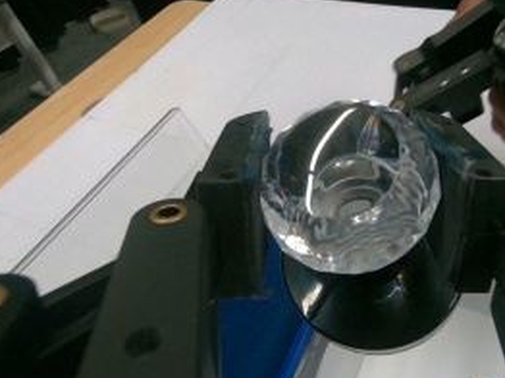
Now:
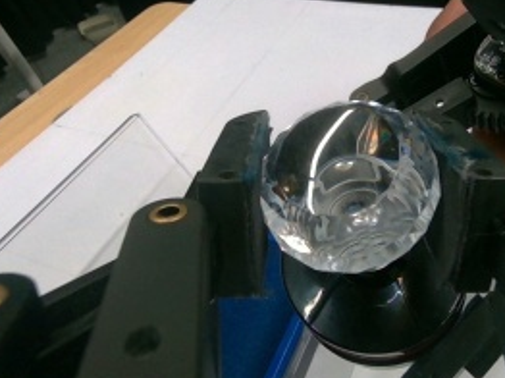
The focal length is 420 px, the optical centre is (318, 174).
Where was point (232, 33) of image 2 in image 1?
[251, 31]
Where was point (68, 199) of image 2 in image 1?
[119, 183]
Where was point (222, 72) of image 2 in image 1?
[243, 68]
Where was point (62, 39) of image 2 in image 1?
[74, 31]
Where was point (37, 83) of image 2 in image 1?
[51, 75]
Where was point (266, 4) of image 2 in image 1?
[284, 4]
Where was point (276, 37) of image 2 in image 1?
[294, 36]
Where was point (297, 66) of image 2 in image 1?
[315, 64]
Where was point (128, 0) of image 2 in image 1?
out of view
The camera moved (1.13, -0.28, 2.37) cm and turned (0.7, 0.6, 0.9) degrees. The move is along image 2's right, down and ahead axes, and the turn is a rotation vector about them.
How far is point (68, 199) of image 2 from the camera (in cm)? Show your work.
In image 1: (119, 183)
Lens distortion: small
Corrected for the turn = (119, 183) rotated by (-0.7, -0.6, -0.9) degrees = (114, 191)
Shift in x = 114 - 68 = 46 px
Pixels from centre = 114 - 318 = -204 px
Depth = (focal length · move right - pixels from centre · move ahead) / shift = (420 · 1.13 - (-204) · 2.37) / 46 = (474.6 - (-483.48)) / 46 = 958.08 / 46 = 20.8 cm
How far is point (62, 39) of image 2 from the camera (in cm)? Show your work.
In image 1: (74, 31)
Lens distortion: small
Corrected for the turn = (74, 31) rotated by (-0.7, -0.6, -0.9) degrees = (67, 40)
Shift in x = 67 - 62 = 5 px, too small to triangulate
Estimated depth ≈ 200.6 cm
